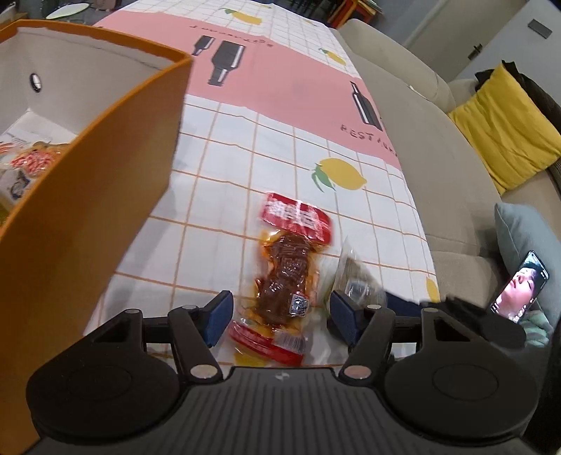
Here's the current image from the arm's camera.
Camera distance of the point at (183, 22)? Measure in inches. Tell me briefly.
The depth is 13.7 inches.

Find which of the point at (125, 271) and the point at (303, 257) lies farther from the camera. Tell me briefly.
I'd go with the point at (303, 257).

7 inches — is the point at (348, 317) closer than that to the camera? Reply YES or NO.
YES.

So how far away from us is the point at (77, 356) in this picture? Measure in inches. Tell me briefly.
It's about 2.1 inches away.

How far away does the point at (270, 11) sit from the point where this was shot? Measure in inches. Tell me briefly.
It's 22.4 inches away.

What's the distance to the point at (258, 318) from the camera position? Measure in inches. Tell me briefly.
Estimated at 6.7 inches.

